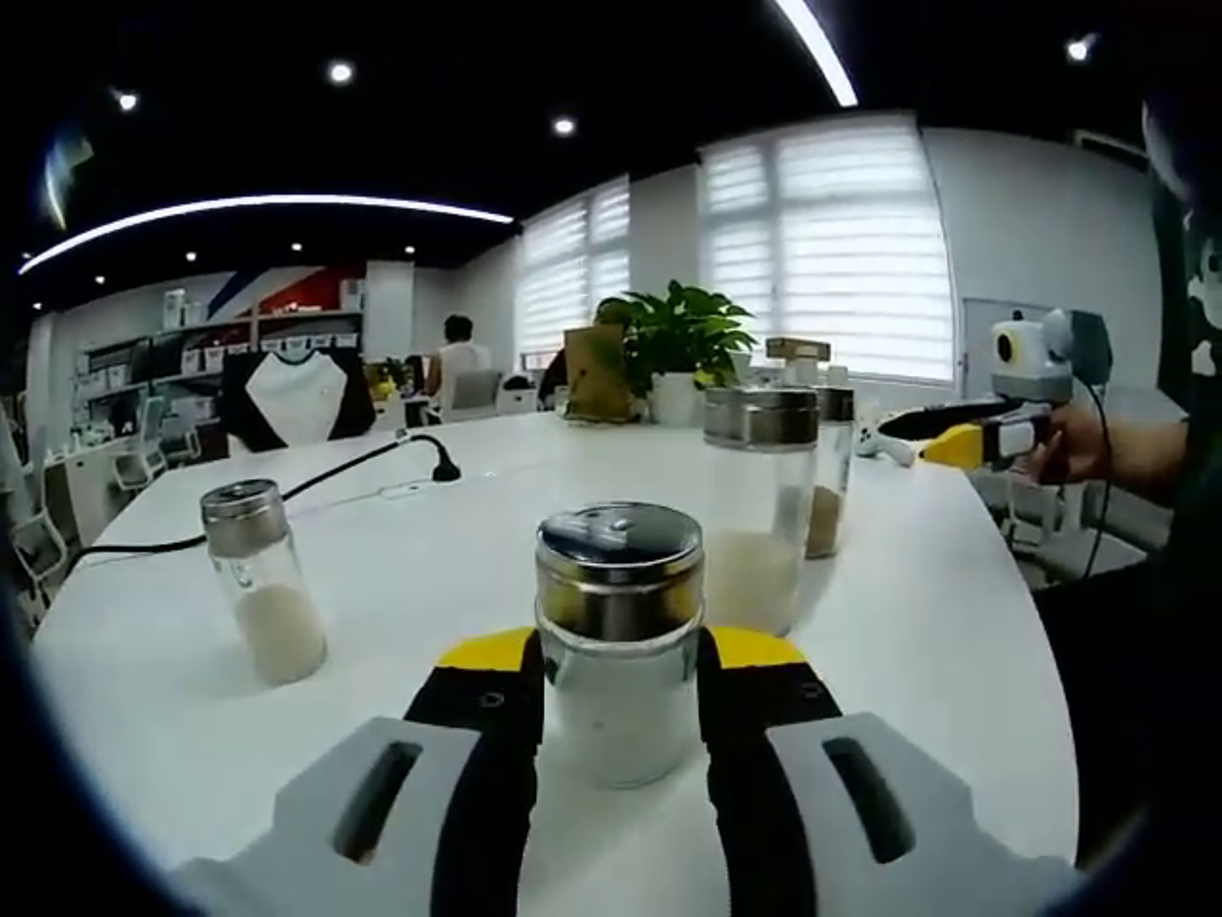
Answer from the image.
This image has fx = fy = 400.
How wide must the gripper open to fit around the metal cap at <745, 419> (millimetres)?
approx. 25 mm

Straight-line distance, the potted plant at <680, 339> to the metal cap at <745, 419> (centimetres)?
approx. 79.6 cm

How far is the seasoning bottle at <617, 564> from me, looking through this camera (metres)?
approx. 0.084 m

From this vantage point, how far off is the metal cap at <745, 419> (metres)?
approx. 0.157 m

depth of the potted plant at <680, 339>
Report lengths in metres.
approx. 0.906 m

